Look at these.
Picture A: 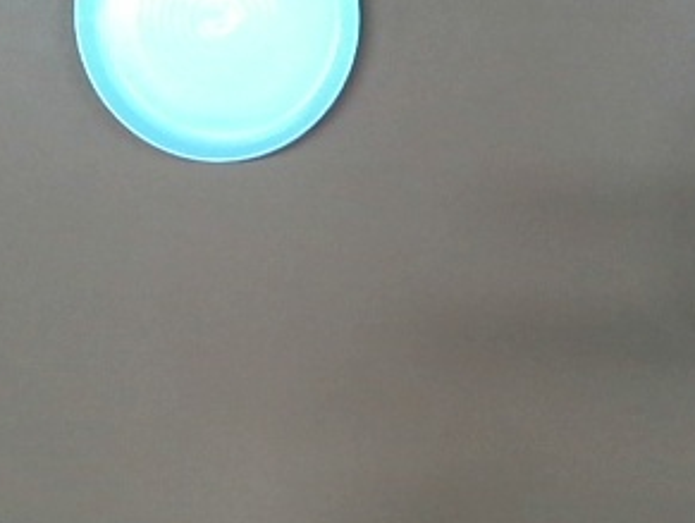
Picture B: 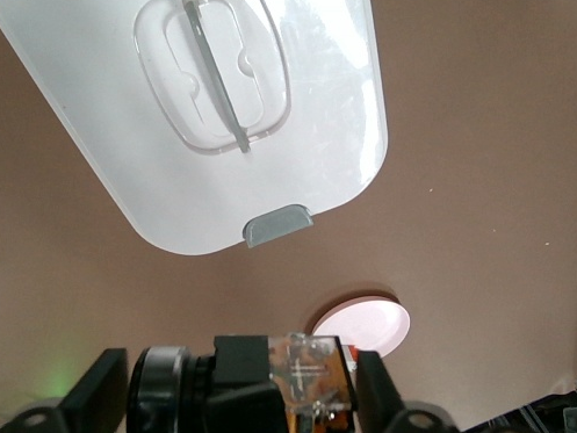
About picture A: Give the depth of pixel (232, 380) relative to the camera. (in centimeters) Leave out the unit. 66.3
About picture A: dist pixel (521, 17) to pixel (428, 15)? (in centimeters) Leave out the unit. 6.2
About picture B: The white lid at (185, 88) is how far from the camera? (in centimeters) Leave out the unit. 32.3
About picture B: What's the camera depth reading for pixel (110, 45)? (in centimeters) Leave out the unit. 29.2
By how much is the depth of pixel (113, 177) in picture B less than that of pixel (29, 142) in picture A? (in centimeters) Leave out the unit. 27.6
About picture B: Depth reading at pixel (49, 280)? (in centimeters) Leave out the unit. 59.1
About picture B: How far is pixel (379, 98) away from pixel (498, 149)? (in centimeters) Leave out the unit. 34.9
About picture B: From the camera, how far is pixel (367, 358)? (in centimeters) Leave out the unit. 14.7
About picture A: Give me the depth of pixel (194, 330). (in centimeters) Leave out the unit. 65.6
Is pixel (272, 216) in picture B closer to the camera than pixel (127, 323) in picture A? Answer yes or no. Yes
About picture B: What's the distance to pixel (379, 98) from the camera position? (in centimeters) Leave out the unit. 36.8
